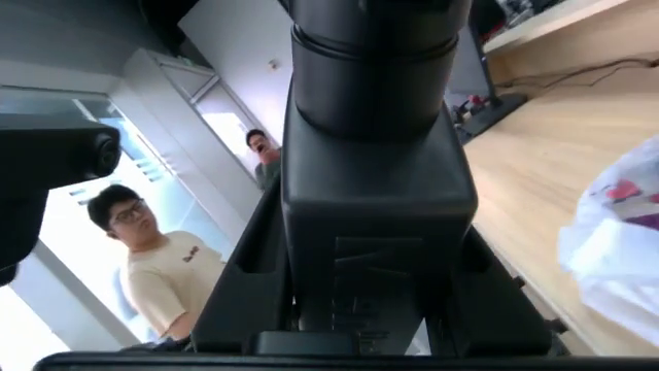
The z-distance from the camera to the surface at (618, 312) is 12 inches.
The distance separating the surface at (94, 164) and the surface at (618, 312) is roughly 17 inches.
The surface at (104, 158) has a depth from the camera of 8 inches.
